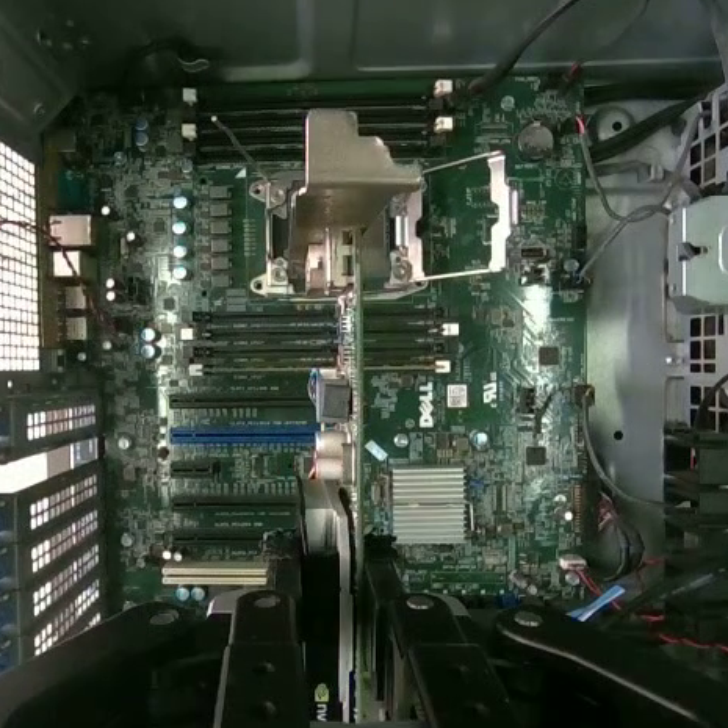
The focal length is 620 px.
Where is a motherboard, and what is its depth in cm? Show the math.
Pixel: (429, 221)
Edges: (65, 350), (582, 338)
Size in pixels = √((582 − 65)² + (350 − 338)²) = 517 px
Actual size ≈ 29.9 cm
Depth = focal length × actual size / size in pixels = 620 × 29.9 / 517 = 35.9 cm
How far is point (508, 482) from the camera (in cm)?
35.8
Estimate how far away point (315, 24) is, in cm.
30.5
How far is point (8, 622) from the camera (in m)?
0.26
